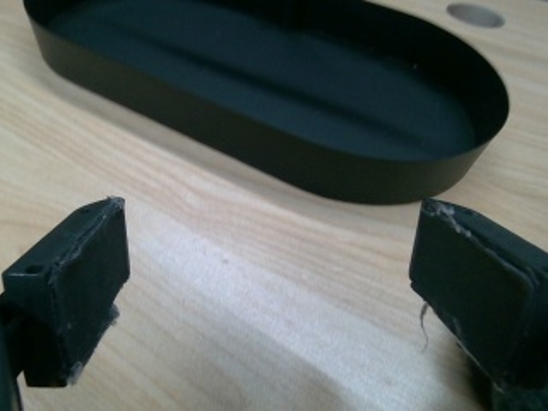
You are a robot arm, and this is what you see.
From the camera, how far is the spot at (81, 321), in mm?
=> 60 mm or so.
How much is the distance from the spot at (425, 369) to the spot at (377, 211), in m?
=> roughly 0.070 m
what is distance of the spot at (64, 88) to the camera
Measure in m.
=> Roughly 0.207 m from the viewpoint.
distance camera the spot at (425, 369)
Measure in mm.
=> The spot at (425, 369) sits about 135 mm away.
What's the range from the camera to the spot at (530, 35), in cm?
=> Estimated at 33.3 cm.
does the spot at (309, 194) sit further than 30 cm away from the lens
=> nope
